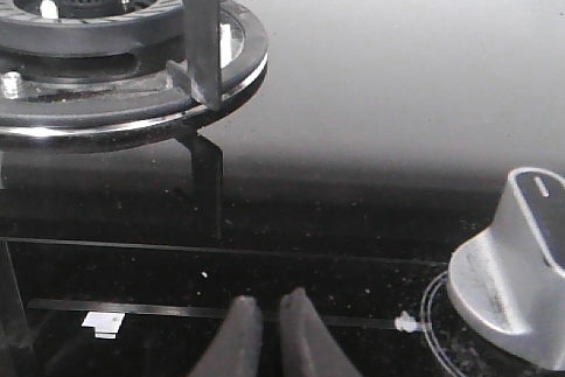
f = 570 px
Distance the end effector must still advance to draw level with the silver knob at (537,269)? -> 2.2 centimetres
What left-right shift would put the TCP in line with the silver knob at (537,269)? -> Right by 6.3 centimetres
